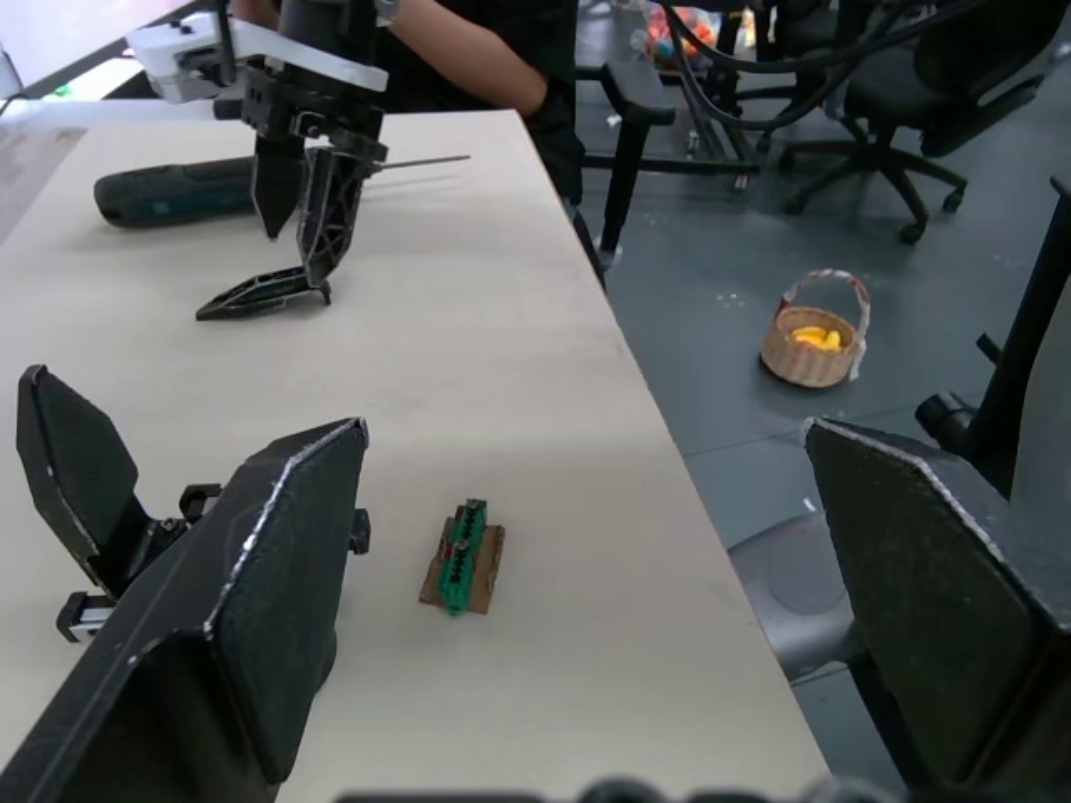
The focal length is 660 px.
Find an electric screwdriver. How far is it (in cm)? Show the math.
Position in the image: (176, 188)
Edge pixels: (172, 166), (179, 222)
Size in the image = √((179 − 172)² + (222 − 166)²) = 56 px
Actual size ≈ 3.8 cm
Depth = focal length × actual size ÷ size in the image = 660 × 3.8 ÷ 56 = 44.8 cm
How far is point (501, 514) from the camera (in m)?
0.290
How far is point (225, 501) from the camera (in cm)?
7.1
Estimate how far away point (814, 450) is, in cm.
10.3
